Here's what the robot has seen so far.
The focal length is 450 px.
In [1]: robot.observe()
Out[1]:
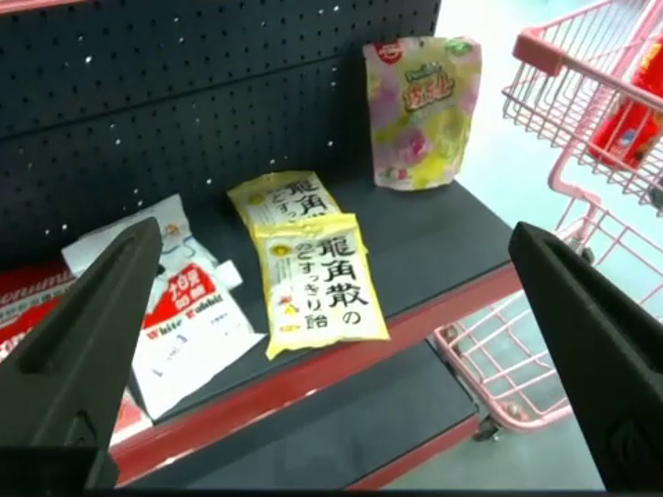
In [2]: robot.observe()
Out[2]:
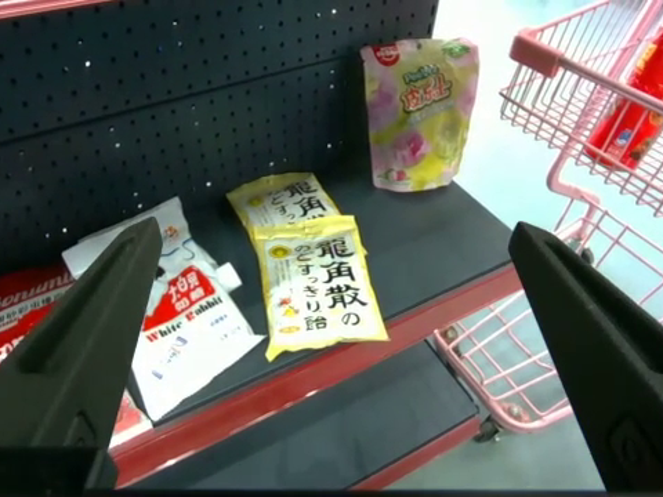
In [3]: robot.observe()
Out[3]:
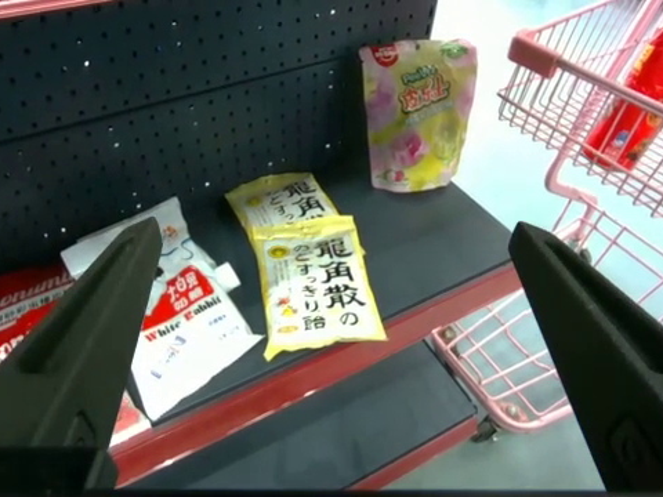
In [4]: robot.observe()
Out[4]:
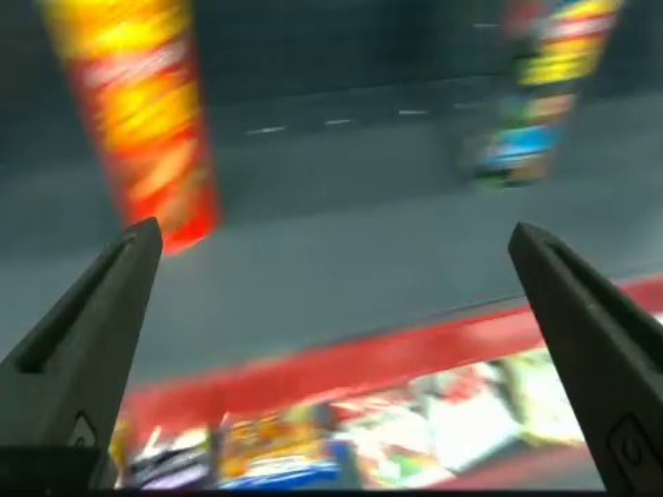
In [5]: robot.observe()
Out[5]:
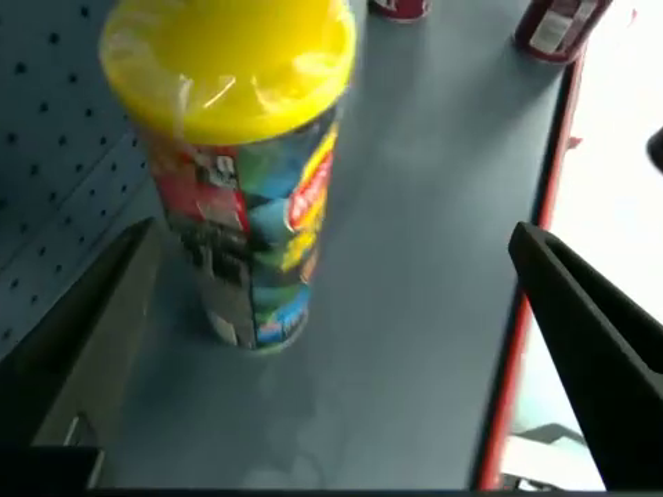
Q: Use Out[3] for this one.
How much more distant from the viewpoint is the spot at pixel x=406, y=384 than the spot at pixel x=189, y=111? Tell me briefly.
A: Depth difference is 33.1 cm.
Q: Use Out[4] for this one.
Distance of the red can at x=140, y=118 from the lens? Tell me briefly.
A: About 31.0 cm.
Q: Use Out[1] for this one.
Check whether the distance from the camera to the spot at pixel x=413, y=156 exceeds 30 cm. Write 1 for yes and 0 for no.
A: 1
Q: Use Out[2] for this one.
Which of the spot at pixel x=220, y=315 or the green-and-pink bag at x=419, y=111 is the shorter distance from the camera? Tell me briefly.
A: The spot at pixel x=220, y=315, by the look of it.
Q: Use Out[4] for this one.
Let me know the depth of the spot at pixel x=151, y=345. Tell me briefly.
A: Estimated at 30.1 cm.
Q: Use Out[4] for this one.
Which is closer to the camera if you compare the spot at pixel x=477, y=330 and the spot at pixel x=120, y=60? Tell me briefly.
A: The spot at pixel x=120, y=60 is closer.
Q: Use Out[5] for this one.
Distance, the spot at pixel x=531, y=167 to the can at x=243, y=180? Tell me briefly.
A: Close to 31.6 cm.
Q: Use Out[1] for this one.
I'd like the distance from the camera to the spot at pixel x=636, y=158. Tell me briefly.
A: The camera is 56.0 cm from the spot at pixel x=636, y=158.
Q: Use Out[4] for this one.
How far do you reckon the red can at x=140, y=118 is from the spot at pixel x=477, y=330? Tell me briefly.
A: Around 28.3 cm.
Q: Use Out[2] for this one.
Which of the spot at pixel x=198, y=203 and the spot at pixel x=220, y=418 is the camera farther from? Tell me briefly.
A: the spot at pixel x=198, y=203
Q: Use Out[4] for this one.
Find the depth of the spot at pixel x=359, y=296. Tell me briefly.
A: I'd estimate 34.4 cm.
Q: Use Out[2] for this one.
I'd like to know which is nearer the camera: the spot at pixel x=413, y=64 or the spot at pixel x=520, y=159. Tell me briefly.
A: The spot at pixel x=413, y=64 is closer to the camera.
